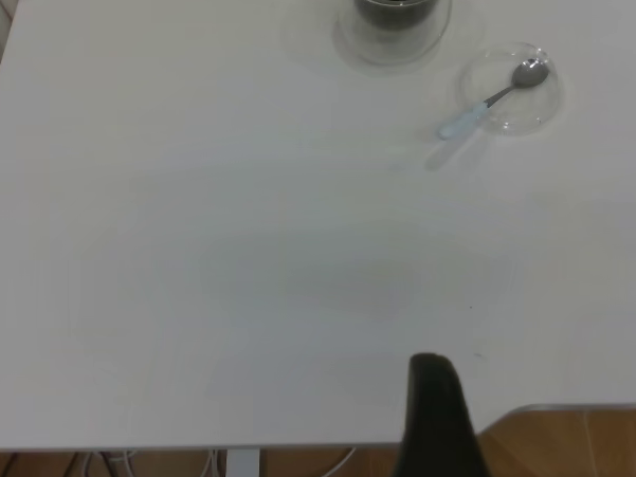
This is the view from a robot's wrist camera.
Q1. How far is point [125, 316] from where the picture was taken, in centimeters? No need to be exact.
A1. 51 cm

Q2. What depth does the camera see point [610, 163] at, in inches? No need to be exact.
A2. 21 in

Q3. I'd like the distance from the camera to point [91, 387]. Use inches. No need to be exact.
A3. 19 in

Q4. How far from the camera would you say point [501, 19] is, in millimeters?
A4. 606 mm

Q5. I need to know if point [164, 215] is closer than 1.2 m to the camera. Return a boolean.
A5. true

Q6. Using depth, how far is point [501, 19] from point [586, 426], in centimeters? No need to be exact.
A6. 83 cm

